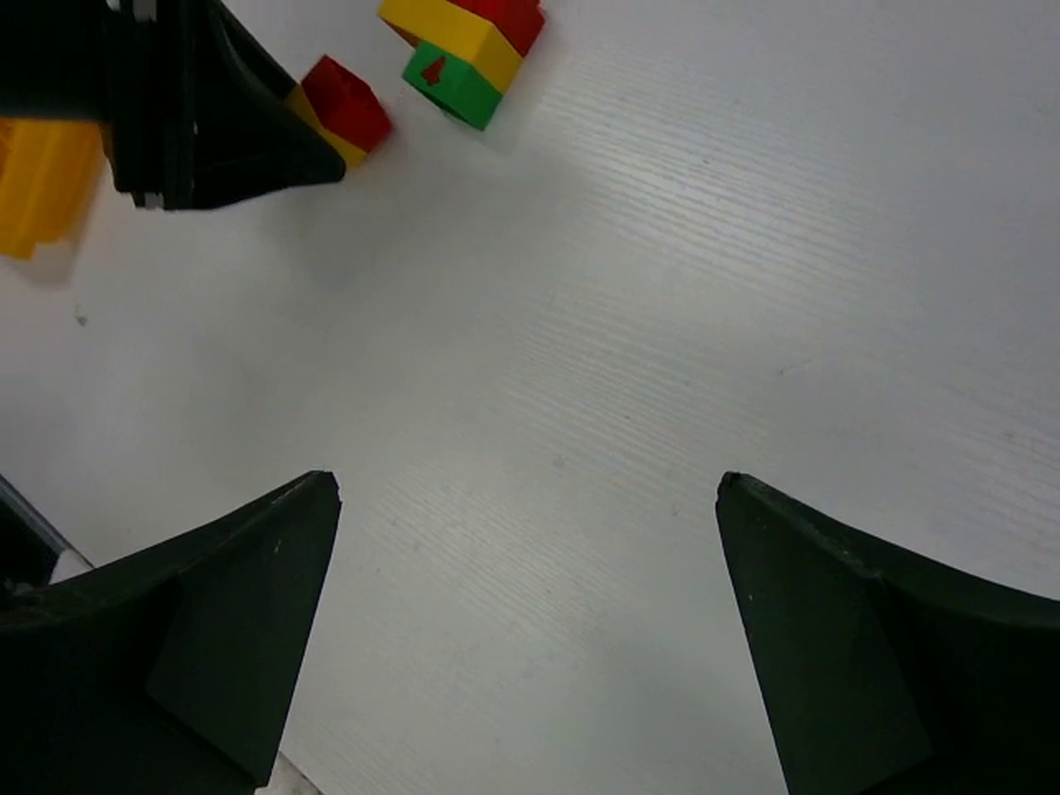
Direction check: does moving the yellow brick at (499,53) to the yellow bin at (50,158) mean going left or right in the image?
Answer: Left.
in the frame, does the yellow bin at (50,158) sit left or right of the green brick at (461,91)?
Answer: Left.
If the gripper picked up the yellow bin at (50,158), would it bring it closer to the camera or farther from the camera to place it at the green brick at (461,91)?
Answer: Closer.
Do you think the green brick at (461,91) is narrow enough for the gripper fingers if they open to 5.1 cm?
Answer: Yep.
